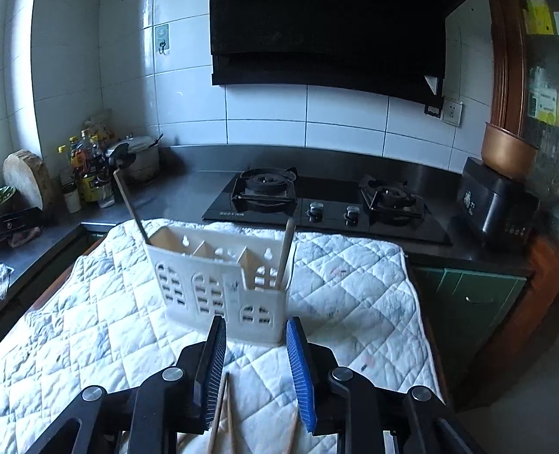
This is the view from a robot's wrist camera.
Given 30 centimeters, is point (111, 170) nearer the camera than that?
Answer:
no
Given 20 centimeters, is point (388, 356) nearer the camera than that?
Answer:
no
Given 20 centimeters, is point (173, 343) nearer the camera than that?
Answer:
no
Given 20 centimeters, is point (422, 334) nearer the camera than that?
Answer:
no
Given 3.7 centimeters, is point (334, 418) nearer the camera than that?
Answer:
no
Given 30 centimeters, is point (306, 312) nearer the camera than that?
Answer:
no
